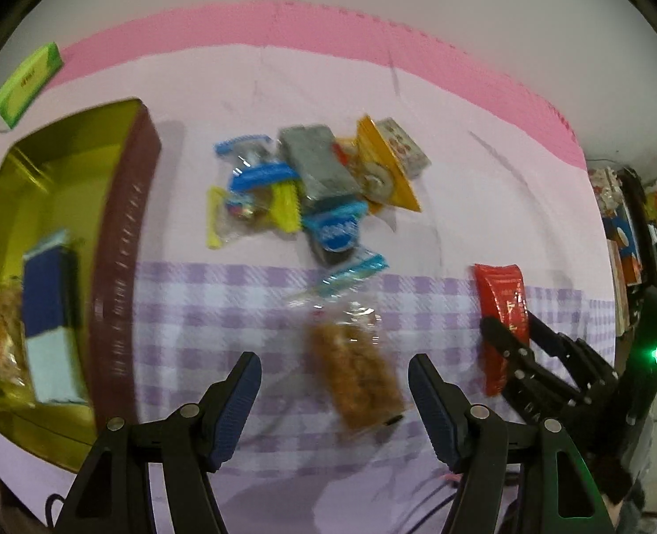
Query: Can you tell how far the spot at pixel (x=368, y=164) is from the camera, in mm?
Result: Close to 162 millimeters.
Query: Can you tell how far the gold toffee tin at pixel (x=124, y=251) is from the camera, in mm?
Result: Close to 127 millimeters.
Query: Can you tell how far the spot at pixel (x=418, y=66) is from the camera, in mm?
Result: Close to 260 millimeters.
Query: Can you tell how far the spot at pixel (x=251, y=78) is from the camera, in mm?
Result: Close to 200 millimeters.
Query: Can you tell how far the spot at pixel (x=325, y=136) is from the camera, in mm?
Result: Close to 169 millimeters.
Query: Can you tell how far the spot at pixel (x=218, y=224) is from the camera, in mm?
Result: Close to 164 millimeters.
